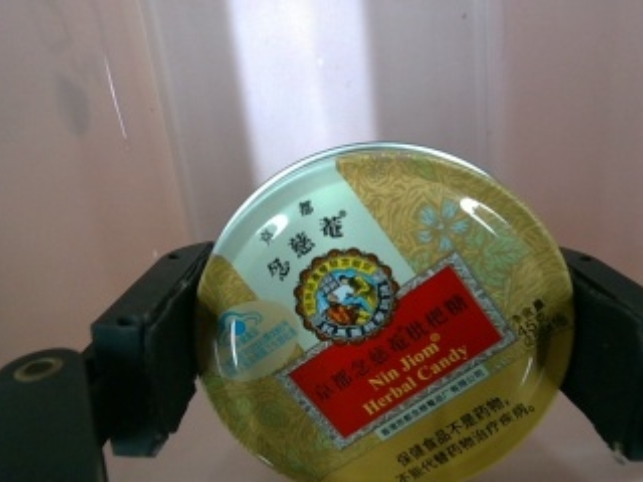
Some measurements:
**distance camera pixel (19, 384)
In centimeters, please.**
Looks like 6.0 cm.

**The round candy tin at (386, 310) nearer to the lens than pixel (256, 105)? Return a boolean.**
True

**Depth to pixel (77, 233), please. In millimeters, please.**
I'd say 209 mm.

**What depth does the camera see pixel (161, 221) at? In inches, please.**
It's 8.2 in away.

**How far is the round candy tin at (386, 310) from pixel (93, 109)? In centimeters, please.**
Straight line: 17.9 cm.

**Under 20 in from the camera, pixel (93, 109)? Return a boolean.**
True

